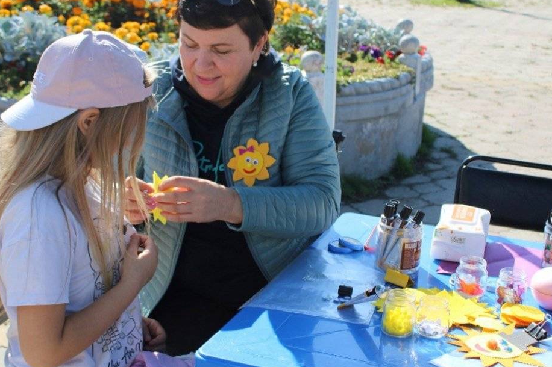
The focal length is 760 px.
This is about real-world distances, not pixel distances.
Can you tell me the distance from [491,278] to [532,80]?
7.05 meters

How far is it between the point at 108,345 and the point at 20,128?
22.1 inches

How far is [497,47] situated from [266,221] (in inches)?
372

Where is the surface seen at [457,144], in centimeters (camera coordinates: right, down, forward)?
(150, -32, 628)

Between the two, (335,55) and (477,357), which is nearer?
(477,357)

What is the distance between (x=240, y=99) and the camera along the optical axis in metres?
2.37

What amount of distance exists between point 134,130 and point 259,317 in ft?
1.80

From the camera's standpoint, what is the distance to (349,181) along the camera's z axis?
5163 mm

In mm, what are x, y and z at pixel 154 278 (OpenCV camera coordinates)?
(-382, 301, 2424)

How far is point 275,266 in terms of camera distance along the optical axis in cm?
237

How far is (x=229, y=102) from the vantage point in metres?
2.39

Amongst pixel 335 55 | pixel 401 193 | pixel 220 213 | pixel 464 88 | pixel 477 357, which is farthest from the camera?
pixel 464 88

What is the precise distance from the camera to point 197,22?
2.20 m

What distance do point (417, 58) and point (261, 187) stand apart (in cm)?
367

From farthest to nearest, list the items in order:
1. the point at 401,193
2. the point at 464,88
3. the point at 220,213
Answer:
the point at 464,88
the point at 401,193
the point at 220,213

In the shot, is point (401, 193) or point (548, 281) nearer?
point (548, 281)

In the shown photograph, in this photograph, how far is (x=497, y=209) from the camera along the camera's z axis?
2.93 metres

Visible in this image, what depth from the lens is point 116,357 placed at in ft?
6.17

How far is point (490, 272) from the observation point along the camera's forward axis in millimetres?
2202

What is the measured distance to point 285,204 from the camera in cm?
222

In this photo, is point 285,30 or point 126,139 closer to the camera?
point 126,139

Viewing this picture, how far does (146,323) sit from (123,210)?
0.51 meters

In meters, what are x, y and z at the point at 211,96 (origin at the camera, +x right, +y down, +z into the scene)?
(-0.19, -0.26, 2.33)
